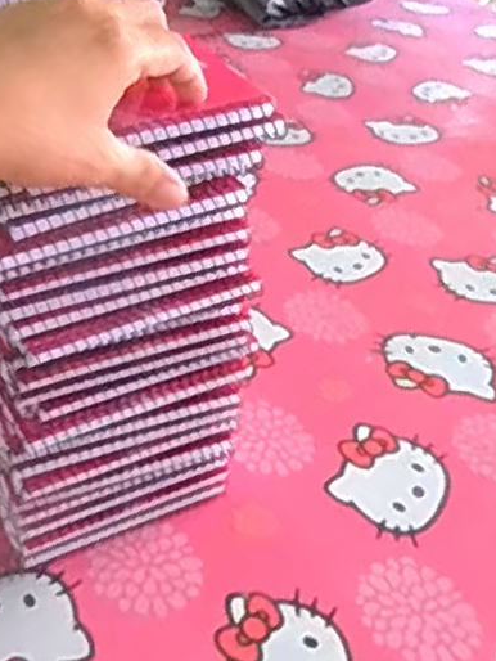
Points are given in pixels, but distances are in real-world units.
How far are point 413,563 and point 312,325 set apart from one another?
22.2cm

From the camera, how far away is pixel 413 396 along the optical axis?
651 millimetres

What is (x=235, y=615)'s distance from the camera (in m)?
0.486

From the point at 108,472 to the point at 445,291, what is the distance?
39.5 cm

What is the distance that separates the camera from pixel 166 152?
1.230ft

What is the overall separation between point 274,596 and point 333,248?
372mm

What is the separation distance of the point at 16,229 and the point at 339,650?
0.930ft

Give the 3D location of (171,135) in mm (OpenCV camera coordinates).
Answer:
(-33, -84, 369)

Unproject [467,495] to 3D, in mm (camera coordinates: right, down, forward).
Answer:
(137, 103, 580)

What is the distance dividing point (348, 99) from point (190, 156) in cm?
74.0

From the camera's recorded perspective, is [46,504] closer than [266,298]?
Yes

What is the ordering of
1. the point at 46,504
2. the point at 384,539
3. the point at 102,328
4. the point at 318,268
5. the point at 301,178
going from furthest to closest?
the point at 301,178 → the point at 318,268 → the point at 384,539 → the point at 46,504 → the point at 102,328

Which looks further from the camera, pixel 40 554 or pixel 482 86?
pixel 482 86

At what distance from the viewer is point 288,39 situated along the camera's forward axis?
1.222 m

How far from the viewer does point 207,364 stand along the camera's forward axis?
479 millimetres

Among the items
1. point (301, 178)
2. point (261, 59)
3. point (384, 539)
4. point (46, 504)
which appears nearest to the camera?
point (46, 504)

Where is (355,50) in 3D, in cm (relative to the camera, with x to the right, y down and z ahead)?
(14.9, -39.3, 122.1)

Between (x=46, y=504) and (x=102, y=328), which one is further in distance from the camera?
(x=46, y=504)

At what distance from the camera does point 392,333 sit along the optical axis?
703mm

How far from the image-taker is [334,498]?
56.4 cm

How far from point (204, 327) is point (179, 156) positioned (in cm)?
10.7

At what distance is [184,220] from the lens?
1.342ft

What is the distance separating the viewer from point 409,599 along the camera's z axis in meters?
0.511
